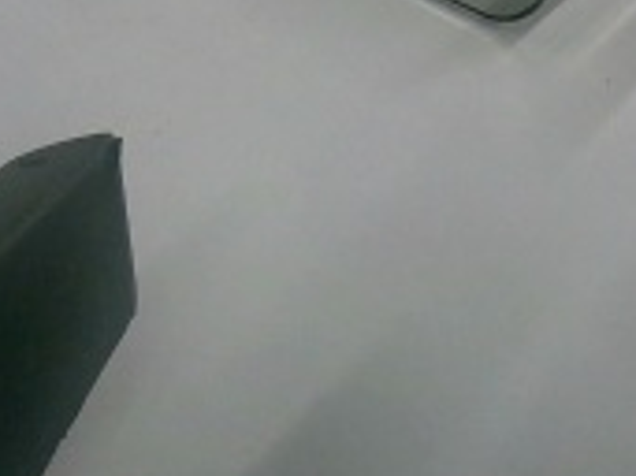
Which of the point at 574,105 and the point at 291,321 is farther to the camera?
the point at 574,105

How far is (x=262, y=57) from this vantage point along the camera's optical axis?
179 millimetres

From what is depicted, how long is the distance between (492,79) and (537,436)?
81 millimetres

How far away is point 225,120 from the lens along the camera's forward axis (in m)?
0.17

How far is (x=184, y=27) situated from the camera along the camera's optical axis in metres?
0.19

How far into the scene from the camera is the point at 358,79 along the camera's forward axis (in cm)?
17.3

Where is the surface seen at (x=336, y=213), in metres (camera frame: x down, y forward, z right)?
(-0.005, 0.150, 0.004)

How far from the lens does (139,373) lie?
13.2cm

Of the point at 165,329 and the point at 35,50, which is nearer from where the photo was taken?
the point at 165,329

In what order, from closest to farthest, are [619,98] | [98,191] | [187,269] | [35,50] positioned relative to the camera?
[98,191]
[187,269]
[619,98]
[35,50]

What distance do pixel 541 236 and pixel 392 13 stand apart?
0.07 m

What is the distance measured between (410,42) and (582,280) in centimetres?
7.1

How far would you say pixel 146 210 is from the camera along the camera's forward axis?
0.15 m

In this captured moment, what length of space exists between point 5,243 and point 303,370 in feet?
0.21

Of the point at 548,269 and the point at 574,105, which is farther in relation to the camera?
the point at 574,105

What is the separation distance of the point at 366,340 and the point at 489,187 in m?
0.04

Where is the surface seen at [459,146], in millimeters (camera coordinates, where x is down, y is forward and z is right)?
(-18, 159, 28)

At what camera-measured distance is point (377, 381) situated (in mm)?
129

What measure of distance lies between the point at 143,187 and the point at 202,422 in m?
0.05

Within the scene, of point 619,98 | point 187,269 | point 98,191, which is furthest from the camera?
point 619,98

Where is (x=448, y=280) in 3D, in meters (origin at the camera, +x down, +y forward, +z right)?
(0.007, 0.139, 0.023)

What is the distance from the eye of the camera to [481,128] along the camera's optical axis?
6.36 inches

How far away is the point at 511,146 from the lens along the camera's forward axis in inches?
6.21
